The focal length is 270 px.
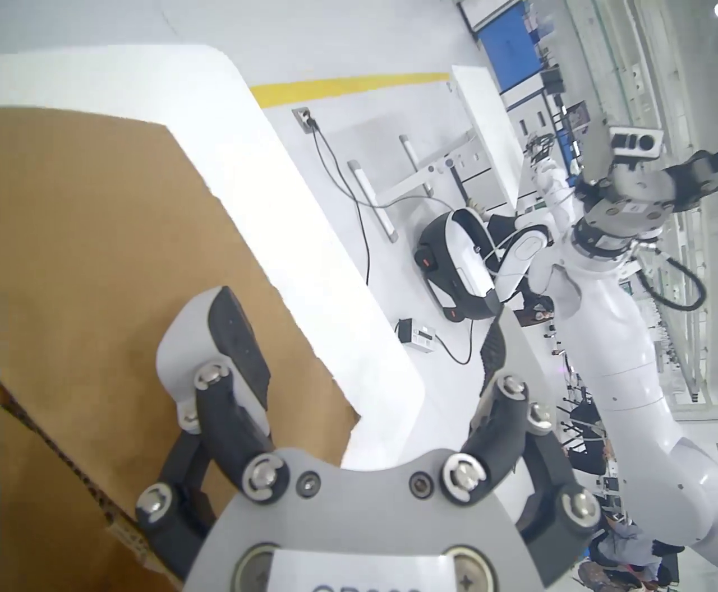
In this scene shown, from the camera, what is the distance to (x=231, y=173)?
29.3 cm

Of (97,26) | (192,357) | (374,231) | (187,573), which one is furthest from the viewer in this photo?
(374,231)

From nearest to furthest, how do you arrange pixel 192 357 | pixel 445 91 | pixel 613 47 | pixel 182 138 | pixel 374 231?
pixel 192 357 < pixel 182 138 < pixel 374 231 < pixel 445 91 < pixel 613 47

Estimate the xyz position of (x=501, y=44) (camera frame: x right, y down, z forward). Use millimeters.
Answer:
(2309, -4281, 4223)

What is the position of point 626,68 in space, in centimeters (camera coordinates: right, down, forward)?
(476.5, -415.8, 418.9)

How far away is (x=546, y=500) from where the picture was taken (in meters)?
0.066

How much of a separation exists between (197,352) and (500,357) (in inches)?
4.07

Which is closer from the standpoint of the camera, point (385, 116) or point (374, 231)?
point (374, 231)

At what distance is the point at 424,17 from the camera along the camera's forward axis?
293.0cm

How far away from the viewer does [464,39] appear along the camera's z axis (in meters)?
3.955

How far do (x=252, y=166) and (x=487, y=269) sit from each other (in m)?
1.617

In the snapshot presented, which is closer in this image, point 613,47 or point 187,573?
point 187,573

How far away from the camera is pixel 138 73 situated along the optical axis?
234 mm

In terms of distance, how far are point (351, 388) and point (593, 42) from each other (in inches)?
291.26

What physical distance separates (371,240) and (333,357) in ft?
3.633

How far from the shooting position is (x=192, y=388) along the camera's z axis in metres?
0.082

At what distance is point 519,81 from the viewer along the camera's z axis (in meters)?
4.429

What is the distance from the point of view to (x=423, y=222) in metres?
1.867

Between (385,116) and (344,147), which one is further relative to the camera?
(385,116)

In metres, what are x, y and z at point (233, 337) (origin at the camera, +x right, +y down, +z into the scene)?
(-0.048, 0.015, 0.098)

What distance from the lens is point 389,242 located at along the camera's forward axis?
150.5cm

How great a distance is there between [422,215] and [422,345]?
0.923 meters

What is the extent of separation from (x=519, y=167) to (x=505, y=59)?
4.799 m
